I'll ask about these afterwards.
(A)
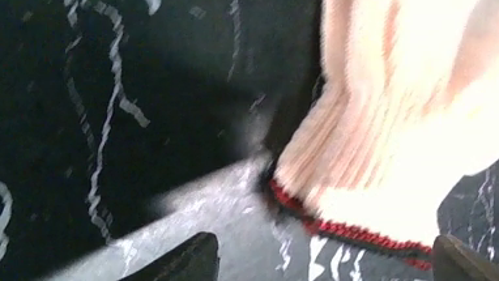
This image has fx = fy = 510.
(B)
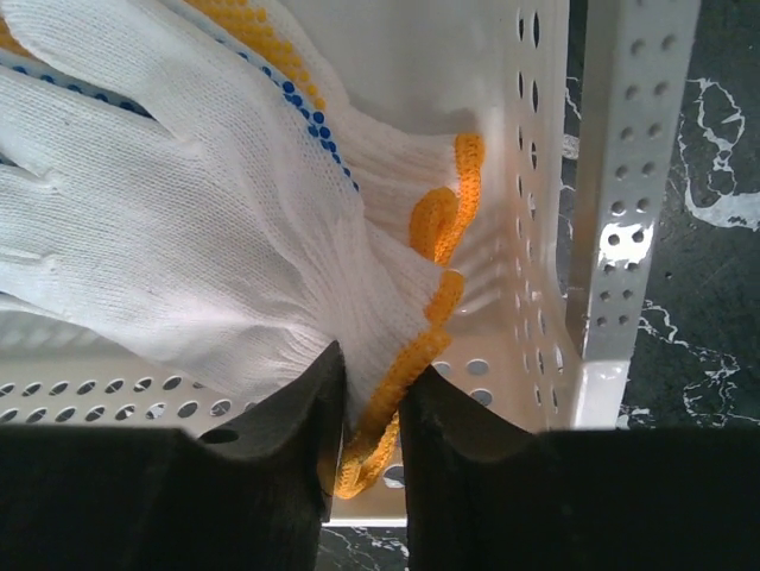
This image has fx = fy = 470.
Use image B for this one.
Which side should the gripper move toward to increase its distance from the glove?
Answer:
right
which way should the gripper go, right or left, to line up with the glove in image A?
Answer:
right
